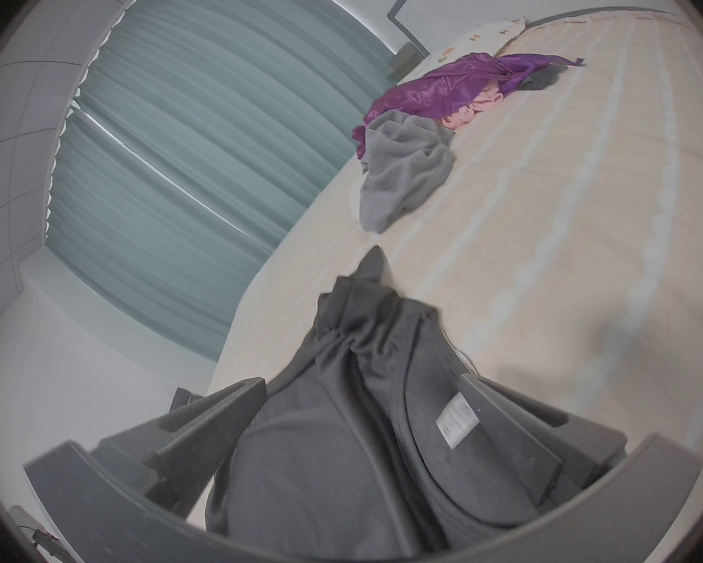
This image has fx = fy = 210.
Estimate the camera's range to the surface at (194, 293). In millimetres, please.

approx. 1645 mm

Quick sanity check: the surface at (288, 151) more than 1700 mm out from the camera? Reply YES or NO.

NO

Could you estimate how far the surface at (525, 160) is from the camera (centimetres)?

approx. 16 cm

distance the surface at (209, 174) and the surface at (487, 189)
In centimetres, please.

approx. 165 cm

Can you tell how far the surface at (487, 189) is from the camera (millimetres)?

approx. 191 mm

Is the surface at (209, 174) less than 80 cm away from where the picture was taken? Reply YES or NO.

NO

